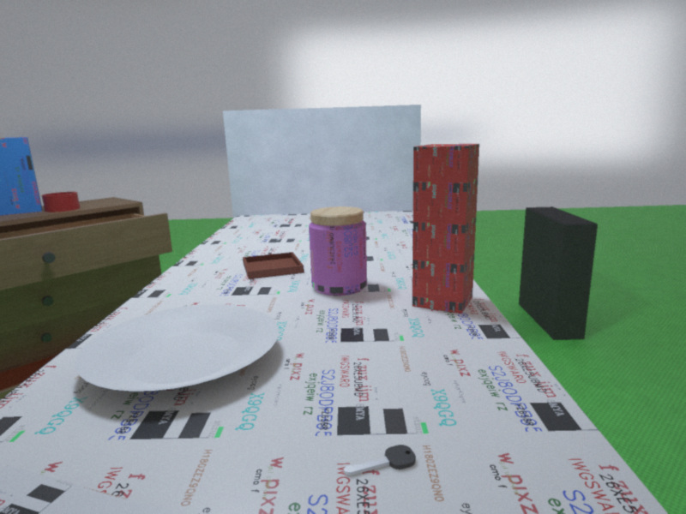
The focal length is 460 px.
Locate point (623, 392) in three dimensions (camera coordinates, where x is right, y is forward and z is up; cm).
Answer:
(94.2, 155.5, -45.6)

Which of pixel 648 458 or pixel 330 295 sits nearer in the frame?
pixel 330 295

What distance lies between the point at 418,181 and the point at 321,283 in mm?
206

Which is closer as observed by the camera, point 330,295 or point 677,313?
point 330,295

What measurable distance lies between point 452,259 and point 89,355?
0.421m

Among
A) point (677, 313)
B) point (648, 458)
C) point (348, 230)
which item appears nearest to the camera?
point (348, 230)

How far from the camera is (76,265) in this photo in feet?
3.919

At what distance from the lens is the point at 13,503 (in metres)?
0.295

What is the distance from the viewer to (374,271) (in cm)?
77.9

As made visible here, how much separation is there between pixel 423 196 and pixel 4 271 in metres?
1.027

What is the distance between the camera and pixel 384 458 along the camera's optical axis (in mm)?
334

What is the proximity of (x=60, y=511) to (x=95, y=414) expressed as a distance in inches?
4.98

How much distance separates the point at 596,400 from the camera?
1.517 m

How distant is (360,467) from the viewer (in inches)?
12.83

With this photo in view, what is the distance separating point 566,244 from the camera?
1832 mm

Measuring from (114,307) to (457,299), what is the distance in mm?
1239

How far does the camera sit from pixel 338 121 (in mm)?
1275

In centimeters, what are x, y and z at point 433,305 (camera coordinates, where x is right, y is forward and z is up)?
(11.9, 60.8, -6.4)

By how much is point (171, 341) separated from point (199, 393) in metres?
0.123

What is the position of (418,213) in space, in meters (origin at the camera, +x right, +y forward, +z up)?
(0.095, 0.586, 0.055)

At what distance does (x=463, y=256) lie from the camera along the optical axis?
57.3cm

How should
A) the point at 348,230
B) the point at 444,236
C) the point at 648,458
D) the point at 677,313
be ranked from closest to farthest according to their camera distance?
the point at 444,236 → the point at 348,230 → the point at 648,458 → the point at 677,313
